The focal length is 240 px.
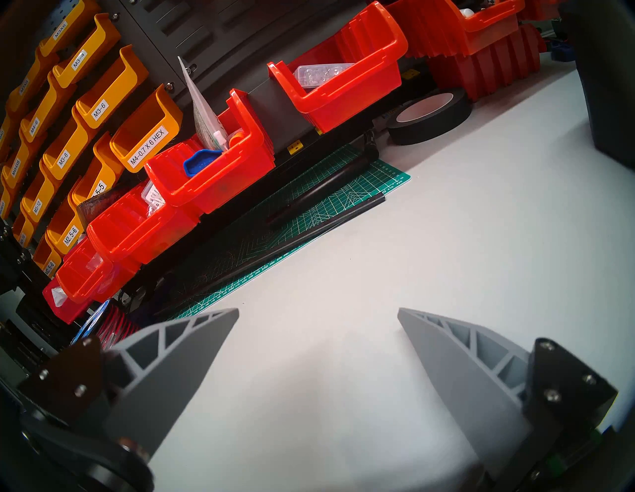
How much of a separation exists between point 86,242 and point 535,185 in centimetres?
48.4

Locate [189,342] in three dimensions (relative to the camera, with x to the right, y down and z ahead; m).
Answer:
(-0.042, 0.032, 0.076)

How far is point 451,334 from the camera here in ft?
0.247

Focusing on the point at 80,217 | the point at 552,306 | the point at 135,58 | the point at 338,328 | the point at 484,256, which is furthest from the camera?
the point at 135,58

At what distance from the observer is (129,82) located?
0.222m

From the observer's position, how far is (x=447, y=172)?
0.684 ft

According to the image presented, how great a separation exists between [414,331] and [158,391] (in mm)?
93

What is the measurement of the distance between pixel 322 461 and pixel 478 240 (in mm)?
149

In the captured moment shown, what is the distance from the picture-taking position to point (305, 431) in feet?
0.381

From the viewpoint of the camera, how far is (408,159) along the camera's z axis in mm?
269

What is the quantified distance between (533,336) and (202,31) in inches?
17.60

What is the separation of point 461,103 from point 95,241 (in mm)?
427

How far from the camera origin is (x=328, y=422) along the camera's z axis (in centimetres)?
11.3

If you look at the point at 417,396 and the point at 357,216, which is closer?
the point at 417,396

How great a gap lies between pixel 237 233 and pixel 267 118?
197mm

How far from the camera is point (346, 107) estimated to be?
0.644ft

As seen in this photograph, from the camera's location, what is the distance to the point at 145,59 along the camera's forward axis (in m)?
0.267

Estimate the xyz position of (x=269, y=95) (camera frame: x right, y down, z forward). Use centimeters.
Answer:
(-6.3, -20.1, 30.1)

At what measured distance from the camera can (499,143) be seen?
196 millimetres

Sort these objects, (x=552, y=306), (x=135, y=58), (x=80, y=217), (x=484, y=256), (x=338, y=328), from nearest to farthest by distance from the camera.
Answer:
(x=552, y=306) < (x=484, y=256) < (x=338, y=328) < (x=80, y=217) < (x=135, y=58)

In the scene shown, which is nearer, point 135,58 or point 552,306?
point 552,306

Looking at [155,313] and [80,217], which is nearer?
[80,217]

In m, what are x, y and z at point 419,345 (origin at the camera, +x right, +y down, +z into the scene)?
(0.041, 0.040, 0.094)
